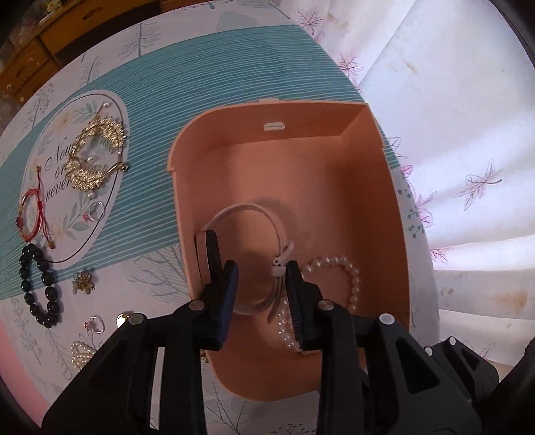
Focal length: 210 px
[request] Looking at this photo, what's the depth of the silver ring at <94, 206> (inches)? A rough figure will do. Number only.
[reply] 5
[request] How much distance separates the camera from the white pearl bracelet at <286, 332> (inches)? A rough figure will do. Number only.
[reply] 5
